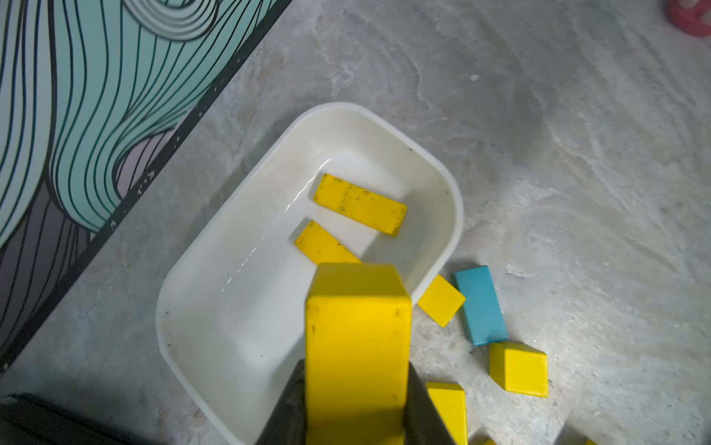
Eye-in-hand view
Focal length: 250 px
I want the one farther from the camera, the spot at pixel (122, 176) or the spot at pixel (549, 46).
spot at pixel (122, 176)
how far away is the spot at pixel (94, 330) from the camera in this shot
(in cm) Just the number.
27.8
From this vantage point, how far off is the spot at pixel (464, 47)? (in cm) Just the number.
27.6
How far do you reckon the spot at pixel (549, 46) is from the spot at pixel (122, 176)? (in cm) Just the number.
51.3
